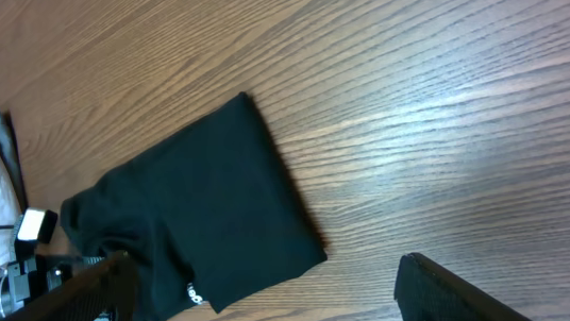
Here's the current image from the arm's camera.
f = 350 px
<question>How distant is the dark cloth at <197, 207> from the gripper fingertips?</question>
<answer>11.2 in.</answer>
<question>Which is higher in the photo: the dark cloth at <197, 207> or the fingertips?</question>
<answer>The dark cloth at <197, 207>.</answer>
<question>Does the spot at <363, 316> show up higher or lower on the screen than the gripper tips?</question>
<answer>Lower.</answer>
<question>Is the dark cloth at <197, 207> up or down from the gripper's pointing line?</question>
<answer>Down.</answer>
